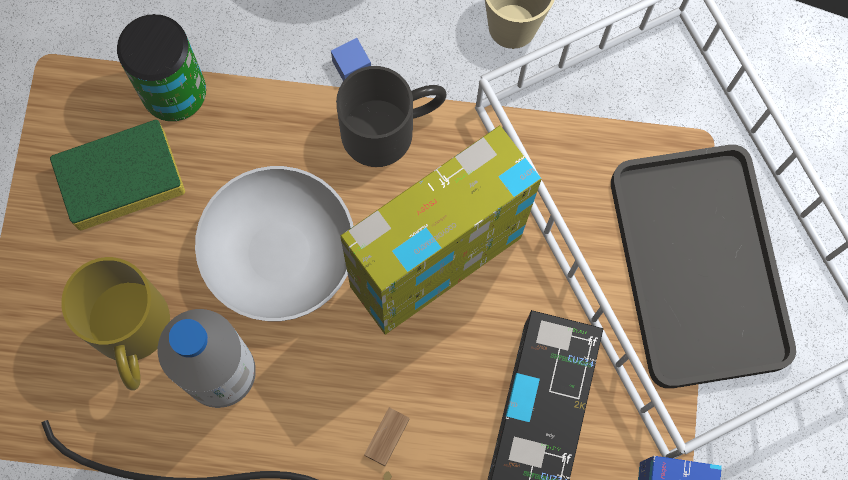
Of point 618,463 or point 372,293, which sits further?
point 618,463

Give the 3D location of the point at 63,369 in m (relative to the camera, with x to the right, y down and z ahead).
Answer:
(-0.346, 0.124, 1.264)

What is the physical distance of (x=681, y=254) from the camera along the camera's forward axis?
1.297m

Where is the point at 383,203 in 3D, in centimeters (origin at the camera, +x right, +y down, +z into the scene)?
(-4.0, -3.6, 130.9)

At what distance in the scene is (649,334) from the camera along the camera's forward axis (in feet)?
4.130

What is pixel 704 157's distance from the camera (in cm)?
131.5

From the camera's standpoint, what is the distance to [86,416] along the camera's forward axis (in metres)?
1.253

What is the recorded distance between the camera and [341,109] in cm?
127.2

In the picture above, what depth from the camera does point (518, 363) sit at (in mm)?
1199

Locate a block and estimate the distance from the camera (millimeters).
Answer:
(349, 58), 1314 millimeters

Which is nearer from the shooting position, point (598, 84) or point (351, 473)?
point (351, 473)

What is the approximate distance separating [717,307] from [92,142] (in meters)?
0.630

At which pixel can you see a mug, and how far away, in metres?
(380, 113), 1.327 metres

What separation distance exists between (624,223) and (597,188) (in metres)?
0.052

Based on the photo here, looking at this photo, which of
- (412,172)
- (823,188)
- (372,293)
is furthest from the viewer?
(412,172)

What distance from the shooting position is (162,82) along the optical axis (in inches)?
48.02

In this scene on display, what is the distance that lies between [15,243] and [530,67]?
1.783 feet

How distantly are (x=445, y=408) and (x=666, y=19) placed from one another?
0.459 meters

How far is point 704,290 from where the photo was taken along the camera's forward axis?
4.227ft
